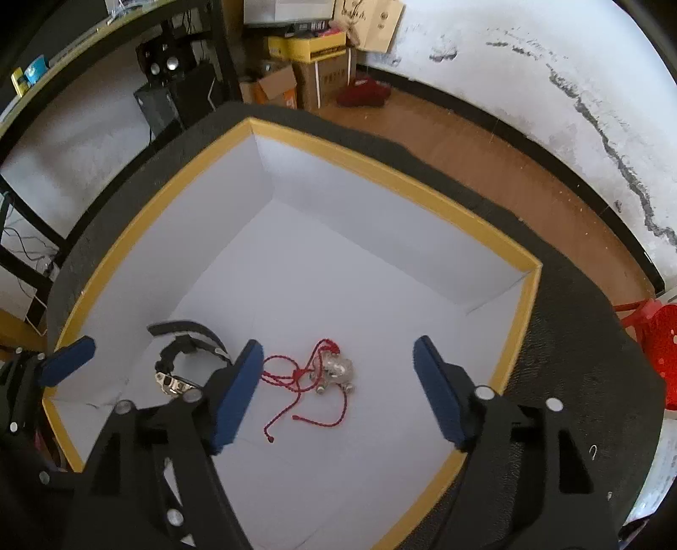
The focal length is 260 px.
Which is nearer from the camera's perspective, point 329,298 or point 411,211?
point 411,211

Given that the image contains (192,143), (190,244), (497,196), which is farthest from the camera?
(497,196)

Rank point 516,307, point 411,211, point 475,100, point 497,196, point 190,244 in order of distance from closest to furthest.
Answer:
point 516,307 → point 411,211 → point 190,244 → point 497,196 → point 475,100

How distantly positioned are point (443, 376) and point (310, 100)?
127.7cm

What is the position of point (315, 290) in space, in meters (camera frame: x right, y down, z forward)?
(-0.023, 0.012, 0.232)

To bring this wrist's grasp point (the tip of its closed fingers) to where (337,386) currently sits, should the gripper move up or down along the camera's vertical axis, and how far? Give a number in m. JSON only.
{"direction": "down", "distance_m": 0.054}

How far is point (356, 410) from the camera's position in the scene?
0.192 m

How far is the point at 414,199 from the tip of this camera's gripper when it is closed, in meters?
0.101

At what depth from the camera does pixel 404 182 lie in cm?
15.1

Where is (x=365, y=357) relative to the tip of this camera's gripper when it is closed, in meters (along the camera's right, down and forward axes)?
(0.020, 0.031, 0.080)

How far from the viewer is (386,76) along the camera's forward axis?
45.58 inches

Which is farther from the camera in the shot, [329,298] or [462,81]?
[462,81]

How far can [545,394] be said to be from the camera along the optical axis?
0.190 meters

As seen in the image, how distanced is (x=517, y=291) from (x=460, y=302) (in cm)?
7.4

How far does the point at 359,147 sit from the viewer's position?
323 mm

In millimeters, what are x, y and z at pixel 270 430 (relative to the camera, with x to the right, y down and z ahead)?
(-58, 128, 184)

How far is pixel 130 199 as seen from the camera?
29.1 centimetres

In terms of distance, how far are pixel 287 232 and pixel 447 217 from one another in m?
0.159

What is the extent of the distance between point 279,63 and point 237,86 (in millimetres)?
362

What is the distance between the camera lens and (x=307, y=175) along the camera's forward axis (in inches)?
7.87

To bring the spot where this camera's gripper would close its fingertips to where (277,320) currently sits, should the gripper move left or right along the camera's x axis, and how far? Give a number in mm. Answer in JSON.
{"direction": "left", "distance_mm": 56}

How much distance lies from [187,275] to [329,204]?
147 mm

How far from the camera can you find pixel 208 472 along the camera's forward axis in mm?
44

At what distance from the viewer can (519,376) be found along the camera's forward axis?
0.657 feet

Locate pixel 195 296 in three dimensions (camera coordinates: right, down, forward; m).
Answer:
(-0.142, 0.019, 0.228)

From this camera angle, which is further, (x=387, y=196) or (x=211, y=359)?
(x=211, y=359)

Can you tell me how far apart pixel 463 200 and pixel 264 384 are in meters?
0.298
